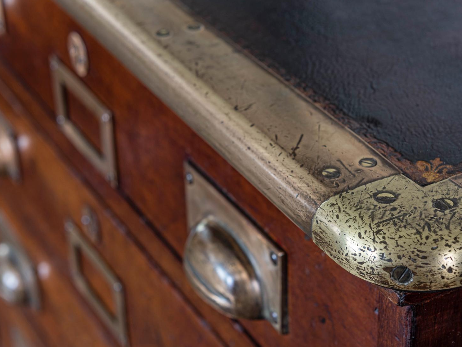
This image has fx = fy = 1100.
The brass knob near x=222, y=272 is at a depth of 37.4 centimeters.
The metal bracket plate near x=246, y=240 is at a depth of 37.5 centimeters.
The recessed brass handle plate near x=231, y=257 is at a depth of 37.6 centimeters.
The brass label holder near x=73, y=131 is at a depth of 49.9 centimeters.
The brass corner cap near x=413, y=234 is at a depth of 29.3 centimeters.
